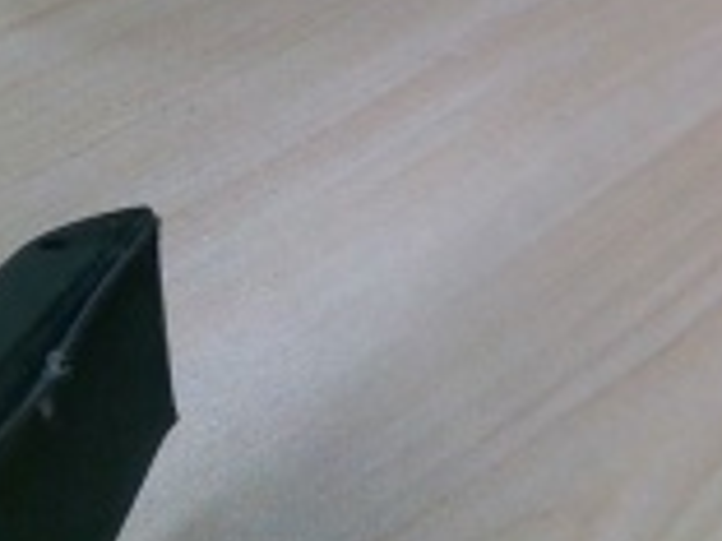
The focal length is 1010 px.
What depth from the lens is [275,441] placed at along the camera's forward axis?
0.15 metres

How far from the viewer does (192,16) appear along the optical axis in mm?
181

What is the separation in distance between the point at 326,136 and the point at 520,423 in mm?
59

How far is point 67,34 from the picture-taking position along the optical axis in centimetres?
17.5

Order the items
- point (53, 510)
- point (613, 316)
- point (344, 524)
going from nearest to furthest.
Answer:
point (53, 510) → point (344, 524) → point (613, 316)

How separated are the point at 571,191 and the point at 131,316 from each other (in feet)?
0.34

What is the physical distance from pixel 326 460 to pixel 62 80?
78 millimetres

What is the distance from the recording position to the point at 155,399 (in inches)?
3.86

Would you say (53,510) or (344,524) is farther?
(344,524)

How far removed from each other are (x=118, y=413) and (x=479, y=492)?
7.4cm

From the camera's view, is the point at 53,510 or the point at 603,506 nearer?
the point at 53,510

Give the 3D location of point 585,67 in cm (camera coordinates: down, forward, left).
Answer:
(-3.9, 18.9, -4.4)

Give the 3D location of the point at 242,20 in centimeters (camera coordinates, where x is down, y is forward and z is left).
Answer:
(-4.5, 18.2, 2.1)

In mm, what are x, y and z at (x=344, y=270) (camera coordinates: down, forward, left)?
(0, 162, 2)

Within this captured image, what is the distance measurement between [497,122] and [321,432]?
6.6cm

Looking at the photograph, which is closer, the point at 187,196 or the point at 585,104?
the point at 187,196

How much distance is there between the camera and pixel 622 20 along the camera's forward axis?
0.20 metres

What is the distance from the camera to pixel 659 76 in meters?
0.19

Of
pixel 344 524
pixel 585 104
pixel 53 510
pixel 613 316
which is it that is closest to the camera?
pixel 53 510

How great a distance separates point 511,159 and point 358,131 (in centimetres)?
2.8

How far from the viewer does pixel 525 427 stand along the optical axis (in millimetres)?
155

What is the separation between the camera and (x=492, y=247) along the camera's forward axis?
16.8 cm

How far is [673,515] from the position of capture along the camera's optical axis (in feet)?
0.50
